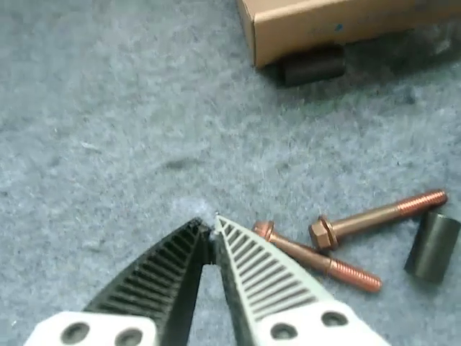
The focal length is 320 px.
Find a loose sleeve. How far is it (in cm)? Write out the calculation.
Position in the image: (432, 247)
Edge pixels: (421, 279), (444, 215)
Apparent span = √((444 − 421)² + (279 − 215)²) = 68 px
Real span ≈ 3.5 cm
Distance = focal length × real span / apparent span = 320 × 3.5 / 68 = 16.5 cm
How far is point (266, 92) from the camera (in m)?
0.199
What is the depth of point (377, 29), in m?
0.184
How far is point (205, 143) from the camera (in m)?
0.198
